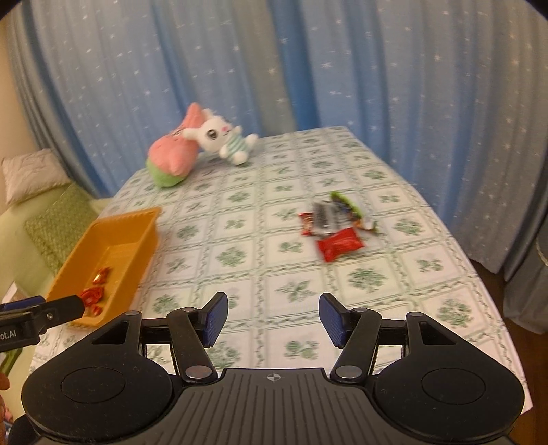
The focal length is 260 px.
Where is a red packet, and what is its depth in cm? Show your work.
Position in the image: (338, 243)
Edge pixels: (320, 253), (357, 236)
Apparent span = √((357 - 320)² + (253 - 236)²) = 41 px
True span ≈ 6.1 cm
Depth = focal length × true span / apparent span = 260 × 6.1 / 41 = 38.7 cm
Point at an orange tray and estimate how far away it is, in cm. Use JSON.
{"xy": [144, 246], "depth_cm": 42.4}
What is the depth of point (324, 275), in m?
0.360
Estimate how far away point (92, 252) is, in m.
0.476
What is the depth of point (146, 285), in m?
0.411
